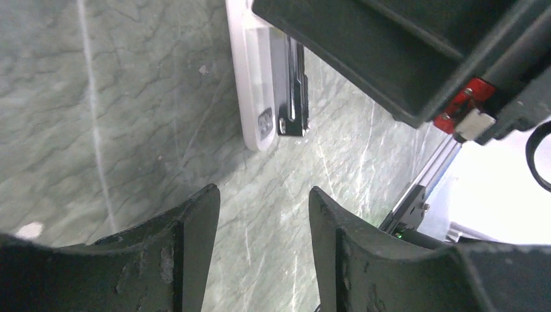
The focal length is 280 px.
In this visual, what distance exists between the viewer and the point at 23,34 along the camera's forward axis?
9.3 centimetres

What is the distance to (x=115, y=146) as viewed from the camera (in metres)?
0.12

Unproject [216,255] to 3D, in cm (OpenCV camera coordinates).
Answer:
(-3.6, 6.1, 17.4)

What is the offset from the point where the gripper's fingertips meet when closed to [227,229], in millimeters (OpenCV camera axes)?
(-23, 27, 26)

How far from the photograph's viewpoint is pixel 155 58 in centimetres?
12.3

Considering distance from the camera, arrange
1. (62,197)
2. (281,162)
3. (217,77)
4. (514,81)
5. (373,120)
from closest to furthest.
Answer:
(514,81) → (62,197) → (217,77) → (281,162) → (373,120)

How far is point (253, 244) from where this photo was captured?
0.638ft

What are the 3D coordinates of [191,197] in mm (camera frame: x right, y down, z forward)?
(-36, 17, 120)

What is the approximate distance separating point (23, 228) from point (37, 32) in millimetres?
71

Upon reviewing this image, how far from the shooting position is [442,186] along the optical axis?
494 millimetres

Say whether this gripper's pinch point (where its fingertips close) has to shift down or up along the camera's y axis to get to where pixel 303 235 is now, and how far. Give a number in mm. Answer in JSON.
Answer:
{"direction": "down", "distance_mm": 48}

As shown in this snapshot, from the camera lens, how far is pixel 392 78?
0.09 meters

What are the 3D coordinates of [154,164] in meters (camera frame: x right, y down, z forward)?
(-0.058, 0.003, 0.134)

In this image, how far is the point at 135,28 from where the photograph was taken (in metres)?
0.12

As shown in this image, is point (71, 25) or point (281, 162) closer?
point (71, 25)

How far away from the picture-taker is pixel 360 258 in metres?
0.06

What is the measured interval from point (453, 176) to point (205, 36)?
0.55m

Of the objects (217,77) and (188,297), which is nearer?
(188,297)

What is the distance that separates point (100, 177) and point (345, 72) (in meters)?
0.11

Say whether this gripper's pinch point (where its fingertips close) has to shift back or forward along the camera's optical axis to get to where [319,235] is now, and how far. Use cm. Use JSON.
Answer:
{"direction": "back", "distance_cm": 3.5}

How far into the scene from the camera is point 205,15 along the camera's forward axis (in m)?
0.13

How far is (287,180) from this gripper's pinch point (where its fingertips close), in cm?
5.7

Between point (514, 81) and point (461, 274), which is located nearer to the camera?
point (461, 274)

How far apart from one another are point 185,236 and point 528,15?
11.7cm

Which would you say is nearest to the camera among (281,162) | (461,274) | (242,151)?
(461,274)

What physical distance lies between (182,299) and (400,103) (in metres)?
0.10

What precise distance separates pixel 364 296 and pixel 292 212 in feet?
0.51
